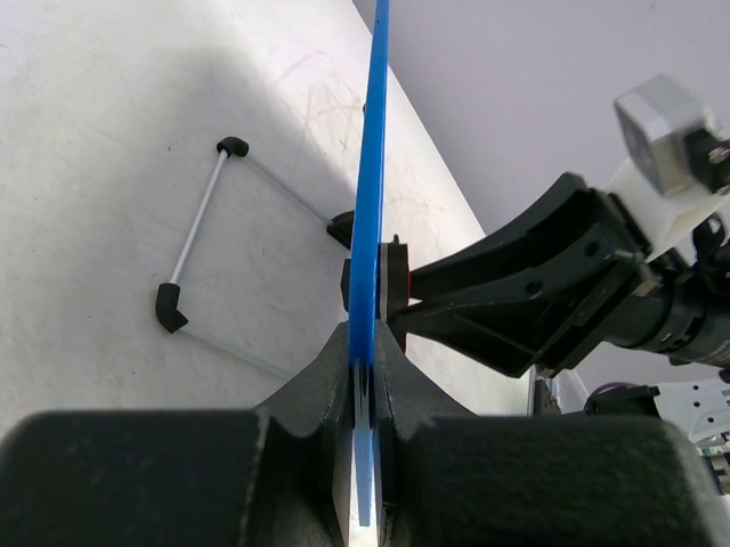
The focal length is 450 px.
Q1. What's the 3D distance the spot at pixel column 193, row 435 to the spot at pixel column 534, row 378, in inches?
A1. 27.2 in

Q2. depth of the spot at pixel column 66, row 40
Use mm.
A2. 253 mm

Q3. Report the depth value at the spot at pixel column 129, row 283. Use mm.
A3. 227 mm

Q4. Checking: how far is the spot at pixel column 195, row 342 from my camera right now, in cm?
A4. 24.3 cm

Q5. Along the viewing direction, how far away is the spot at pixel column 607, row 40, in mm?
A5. 629 mm

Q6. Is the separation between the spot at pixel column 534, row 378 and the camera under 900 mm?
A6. yes

